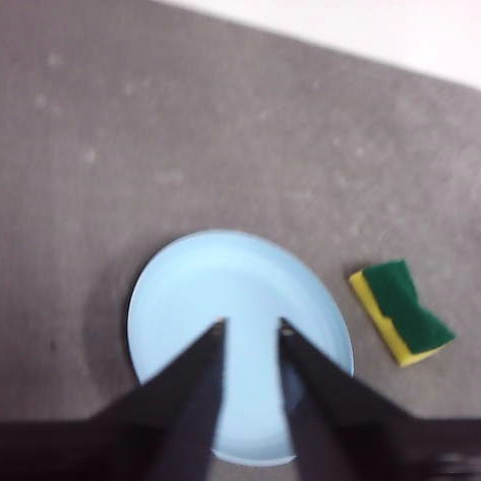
- the sponge width across: 2.2 inches
- the sponge depth (from camera): 18.9 inches
- direct distance the plate at (225, 282)–the sponge at (405, 314): 7.7 inches
- the sponge max extent: 4.2 inches
